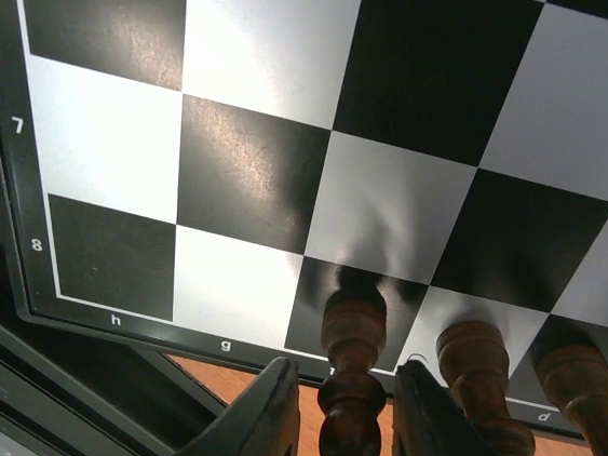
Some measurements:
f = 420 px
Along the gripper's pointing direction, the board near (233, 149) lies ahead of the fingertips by 1.8 centimeters.
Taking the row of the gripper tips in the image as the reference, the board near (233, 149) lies above it.
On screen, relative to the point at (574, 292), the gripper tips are lower.
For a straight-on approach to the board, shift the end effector 2.6 centimeters to the left and 4.8 centimeters up.
